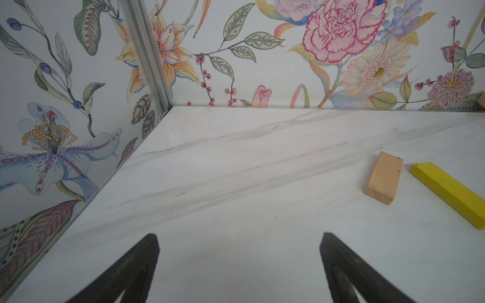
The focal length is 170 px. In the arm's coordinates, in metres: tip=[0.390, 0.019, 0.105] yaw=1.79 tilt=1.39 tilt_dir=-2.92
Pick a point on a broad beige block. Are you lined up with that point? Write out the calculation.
Broad beige block: pixel (381, 187)
Spot straight below the gripper: (244, 298)
Offset right in the image: about 0.181 m
Offset up in the image: about 0.100 m
Image right, in the arm's axes = (cos(yaw), sin(yaw)) = (cos(1.79), sin(1.79)) = (-0.217, 0.976)
Image up, in the arm's axes = (-sin(yaw), cos(yaw)) = (-0.976, -0.217)
Move = offset right * image right + offset up * image up = 0.181 * (-0.217, 0.976) + 0.100 * (-0.976, -0.217) = (-0.137, 0.155) m
Target = tip + move = (0.390, 0.019) + (-0.137, 0.155) = (0.253, 0.174) m
Length of the move = sqrt((-0.137)^2 + 0.155^2) = 0.207 m
Lined up (within 0.02 m)? 0.207 >= 0.02, so no
